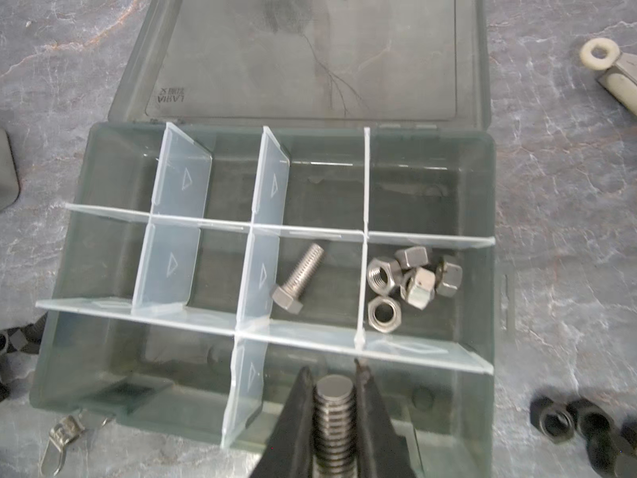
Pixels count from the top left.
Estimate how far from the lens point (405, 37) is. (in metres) Close to 0.229 metres.
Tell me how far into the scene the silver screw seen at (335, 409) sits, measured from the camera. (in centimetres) That's 7.6 centimetres.
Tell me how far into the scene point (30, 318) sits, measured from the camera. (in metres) Roughly 0.269 metres.
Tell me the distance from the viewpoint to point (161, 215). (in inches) Somewhere near 7.4 inches.
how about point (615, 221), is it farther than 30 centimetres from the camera no
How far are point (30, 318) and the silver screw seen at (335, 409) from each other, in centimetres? Roughly 33.3 centimetres in a straight line.
